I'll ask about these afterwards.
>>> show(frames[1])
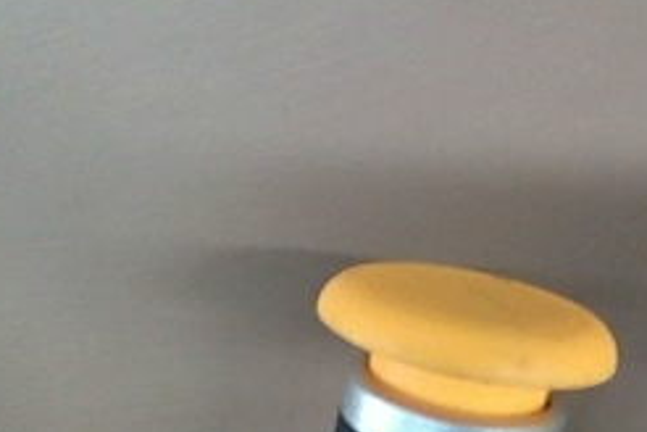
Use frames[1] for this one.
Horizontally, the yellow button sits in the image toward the right.
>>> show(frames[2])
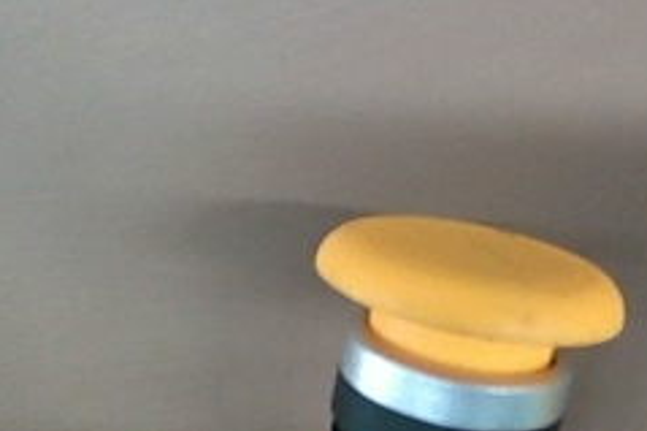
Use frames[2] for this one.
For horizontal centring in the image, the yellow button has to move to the left.
